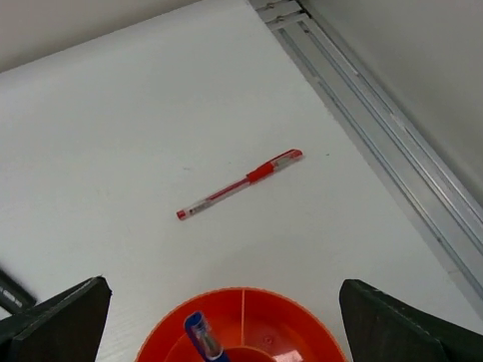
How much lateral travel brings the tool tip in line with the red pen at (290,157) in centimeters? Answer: Right 7.2 centimetres.
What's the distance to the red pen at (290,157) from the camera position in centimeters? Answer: 42.3 centimetres.
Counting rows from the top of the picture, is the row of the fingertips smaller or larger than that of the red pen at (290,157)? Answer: Larger.
